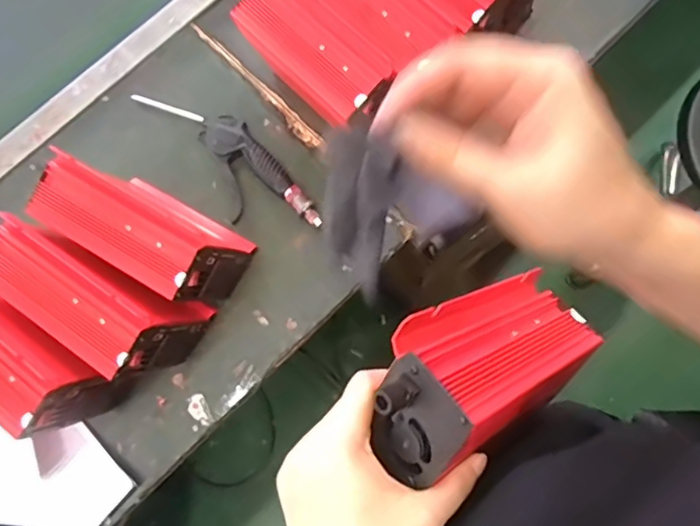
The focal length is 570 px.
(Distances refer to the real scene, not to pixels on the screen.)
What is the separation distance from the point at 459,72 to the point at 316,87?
1.109ft

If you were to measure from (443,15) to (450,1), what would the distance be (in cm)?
1.6

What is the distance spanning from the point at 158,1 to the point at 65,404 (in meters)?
0.910

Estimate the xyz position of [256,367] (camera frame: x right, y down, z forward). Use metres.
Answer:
(-0.103, 0.114, 0.620)

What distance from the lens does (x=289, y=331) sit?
24.69 inches

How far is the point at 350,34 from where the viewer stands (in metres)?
0.545

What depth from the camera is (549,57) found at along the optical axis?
22.0 cm

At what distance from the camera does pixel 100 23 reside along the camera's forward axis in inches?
42.75

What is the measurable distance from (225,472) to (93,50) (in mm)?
934

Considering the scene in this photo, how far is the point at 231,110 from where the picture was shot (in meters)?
0.672

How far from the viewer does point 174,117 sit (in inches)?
26.47

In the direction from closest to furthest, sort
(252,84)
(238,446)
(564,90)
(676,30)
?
1. (564,90)
2. (252,84)
3. (238,446)
4. (676,30)

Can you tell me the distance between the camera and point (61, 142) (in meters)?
0.656

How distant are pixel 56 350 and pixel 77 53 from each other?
0.776m

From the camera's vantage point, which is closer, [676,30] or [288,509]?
[288,509]

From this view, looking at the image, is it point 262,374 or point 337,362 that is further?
point 337,362

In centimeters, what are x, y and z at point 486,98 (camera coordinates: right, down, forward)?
(5.4, -6.6, 22.7)

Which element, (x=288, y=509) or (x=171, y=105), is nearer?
(x=288, y=509)

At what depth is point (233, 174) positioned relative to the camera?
0.658 metres

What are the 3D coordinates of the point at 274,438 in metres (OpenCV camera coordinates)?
(-0.174, 0.406, 1.307)

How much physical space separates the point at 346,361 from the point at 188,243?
33.46 inches

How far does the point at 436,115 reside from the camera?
232 millimetres

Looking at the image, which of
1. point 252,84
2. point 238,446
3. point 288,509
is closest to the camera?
point 288,509
